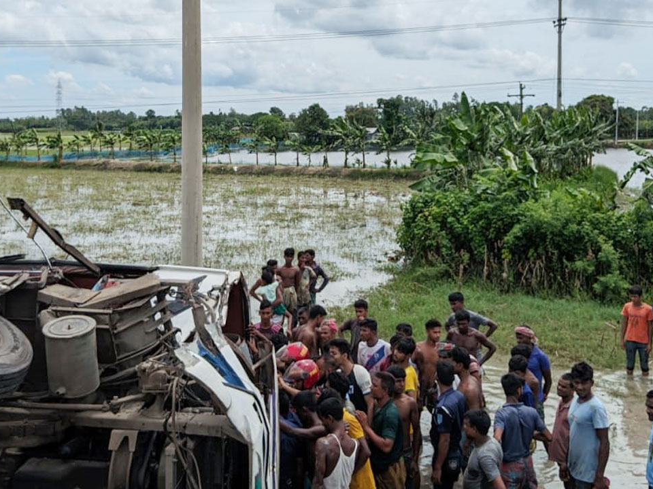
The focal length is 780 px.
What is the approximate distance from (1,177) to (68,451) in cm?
3884

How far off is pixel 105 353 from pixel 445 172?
47.8 feet

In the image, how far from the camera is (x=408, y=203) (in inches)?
634

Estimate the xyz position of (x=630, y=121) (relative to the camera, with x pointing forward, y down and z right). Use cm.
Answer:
(7230, -1138, 2821)

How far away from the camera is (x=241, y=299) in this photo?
6442 mm

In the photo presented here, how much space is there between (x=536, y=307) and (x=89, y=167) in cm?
3903

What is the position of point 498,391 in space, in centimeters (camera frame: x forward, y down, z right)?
(901, 170, 199)

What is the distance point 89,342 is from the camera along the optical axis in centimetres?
382

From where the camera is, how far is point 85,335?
3.78 metres

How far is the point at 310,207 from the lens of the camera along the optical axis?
28261 mm

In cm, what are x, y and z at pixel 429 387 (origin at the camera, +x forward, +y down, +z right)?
(714, 131, 94)

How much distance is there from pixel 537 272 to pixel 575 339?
8.98 feet

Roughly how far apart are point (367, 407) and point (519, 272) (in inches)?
336

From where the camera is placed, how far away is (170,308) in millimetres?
4927

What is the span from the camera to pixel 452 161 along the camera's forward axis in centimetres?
1670

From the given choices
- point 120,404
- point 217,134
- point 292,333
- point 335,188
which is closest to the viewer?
point 120,404

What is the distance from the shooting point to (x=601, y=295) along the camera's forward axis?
12806 mm

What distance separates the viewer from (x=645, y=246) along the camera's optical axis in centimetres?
1292

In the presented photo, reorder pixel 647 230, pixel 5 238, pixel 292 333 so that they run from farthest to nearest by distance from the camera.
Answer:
pixel 5 238 > pixel 647 230 > pixel 292 333

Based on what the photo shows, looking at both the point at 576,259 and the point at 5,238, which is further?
the point at 5,238

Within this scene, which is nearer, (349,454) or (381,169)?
(349,454)

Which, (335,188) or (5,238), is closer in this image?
(5,238)

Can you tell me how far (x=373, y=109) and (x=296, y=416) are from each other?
67.9 m
